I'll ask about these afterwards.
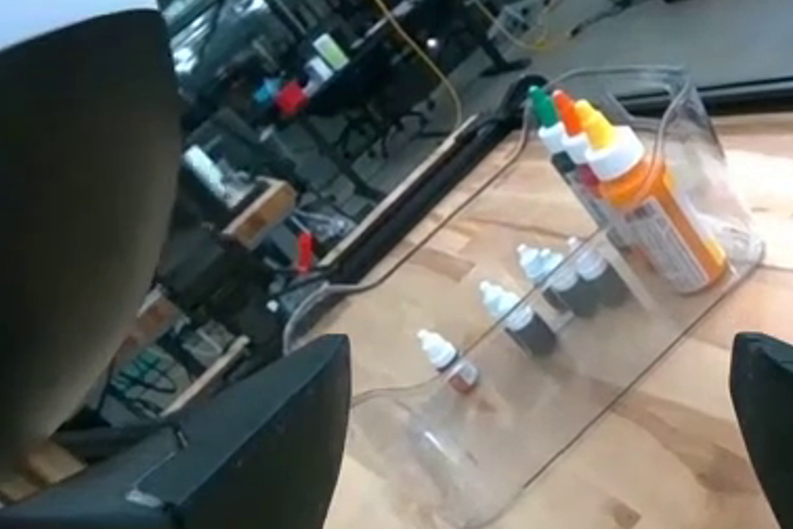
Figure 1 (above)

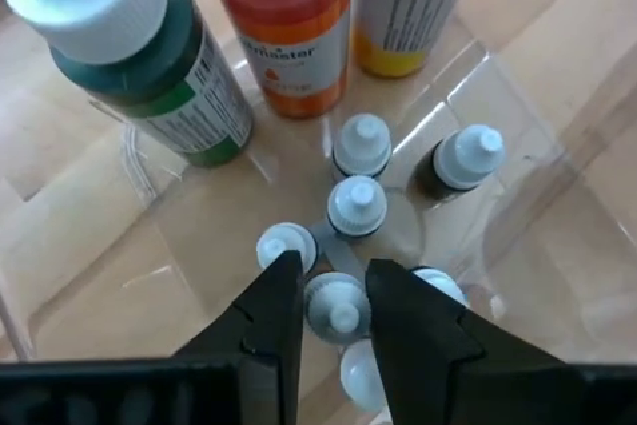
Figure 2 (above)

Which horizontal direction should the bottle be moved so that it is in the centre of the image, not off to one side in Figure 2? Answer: Right.
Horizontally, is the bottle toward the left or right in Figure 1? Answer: Right.
